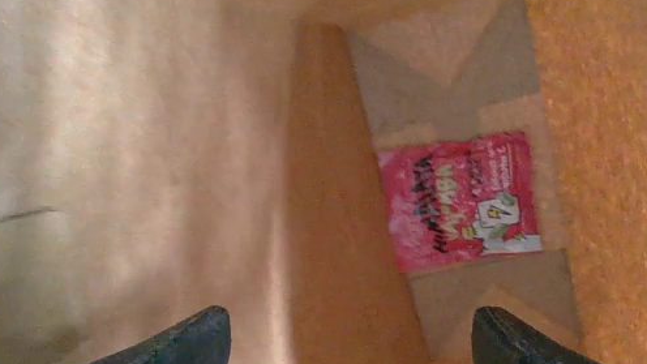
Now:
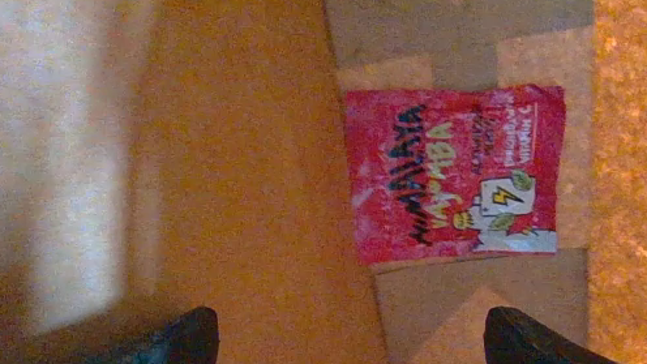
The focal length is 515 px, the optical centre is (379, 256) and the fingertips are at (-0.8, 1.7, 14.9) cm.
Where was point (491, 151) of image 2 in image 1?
[482, 181]
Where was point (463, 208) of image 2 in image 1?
[468, 223]
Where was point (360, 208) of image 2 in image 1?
[395, 230]
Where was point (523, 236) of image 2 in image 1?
[516, 241]
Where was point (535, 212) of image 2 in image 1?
[521, 221]
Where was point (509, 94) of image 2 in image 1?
[488, 140]
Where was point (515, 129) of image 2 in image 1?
[497, 164]
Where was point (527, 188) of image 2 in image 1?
[512, 204]
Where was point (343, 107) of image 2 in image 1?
[377, 162]
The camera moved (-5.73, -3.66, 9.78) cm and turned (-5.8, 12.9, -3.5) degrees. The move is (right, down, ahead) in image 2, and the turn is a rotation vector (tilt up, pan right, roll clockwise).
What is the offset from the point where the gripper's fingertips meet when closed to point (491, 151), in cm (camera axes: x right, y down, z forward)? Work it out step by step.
Match in image 1: (482, 181)
Lens distortion: small
With the camera's turn undone = (482, 181) rotated by (5.8, -12.9, 3.5) degrees = (371, 132)
Shift in x = 371 − 491 = -120 px
Pixels from centre = 371 − 379 = -8 px
Depth = (focal length × move right − pixels from centre × move ahead) / shift = (515 × (-5.73) − (-8) × 9.78) / (-120) = (-2950.95 − (-78.24)) / (-120) = -2872.71 / (-120) = 23.9 cm
Right of the camera = (x − centre x) × depth / focal length = (491 − 379) × 23.9 / 515 = 5.2 cm
Down from the camera = (y − centre y) × depth / focal length = (151 − 256) × 23.9 / 515 = -4.9 cm
Offset = (right, down, depth) − fingertips = (5.2, -4.9, 23.9) − (-0.8, 1.7, 14.9) = (6.0, -6.6, 9.0) cm
Is that point where the fingertips would close? no
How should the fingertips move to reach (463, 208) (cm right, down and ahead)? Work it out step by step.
Match in image 1: (468, 223)
Lens distortion: small
With the camera's turn undone = (468, 223) rotated by (5.8, -12.9, 3.5) degrees = (355, 173)
Shift in x = 355 − 463 = -108 px
Pixels from centre = 355 − 379 = -24 px
Depth = (focal length × move right − pixels from centre × move ahead) / shift = (515 × (-5.73) − (-24) × 9.78) / (-108) = (-2950.95 − (-234.72)) / (-108) = -2716.23 / (-108) = 25.2 cm
Right of the camera = (x − centre x) × depth / focal length = (463 − 379) × 25.2 / 515 = 4.1 cm
Down from the camera = (y − centre y) × depth / focal length = (208 − 256) × 25.2 / 515 = -2.3 cm
Offset = (right, down, depth) − fingertips = (4.1, -2.3, 25.2) − (-0.8, 1.7, 14.9) = (4.9, -4.0, 10.3) cm
Is that point where the fingertips would close? no
